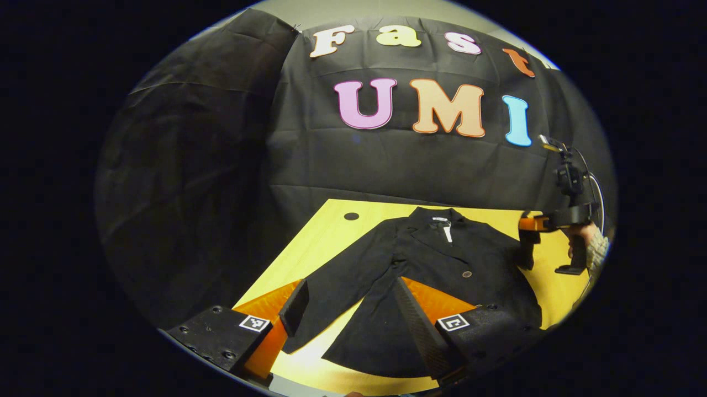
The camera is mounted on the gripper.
From the lens, the spot at (414, 92) is about 601 mm away.
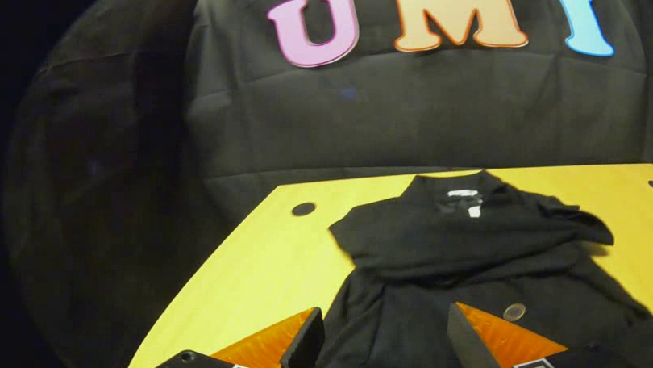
From the lens, the spot at (226, 228) is about 955 mm away.
